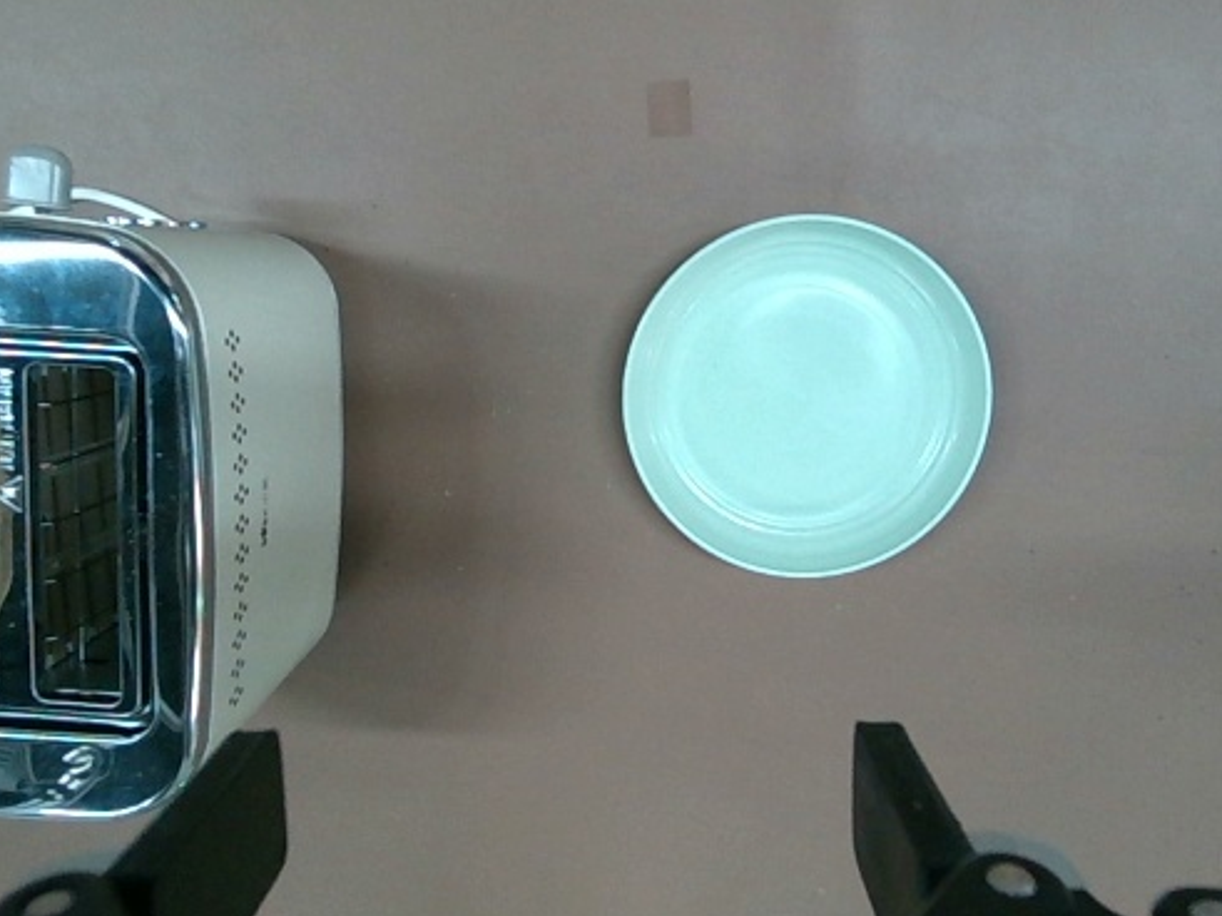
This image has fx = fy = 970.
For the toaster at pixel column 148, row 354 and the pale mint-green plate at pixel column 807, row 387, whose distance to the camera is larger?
the pale mint-green plate

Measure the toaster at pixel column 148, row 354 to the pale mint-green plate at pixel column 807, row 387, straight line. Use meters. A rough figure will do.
0.33 meters

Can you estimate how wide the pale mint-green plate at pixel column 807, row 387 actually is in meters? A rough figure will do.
0.20 meters

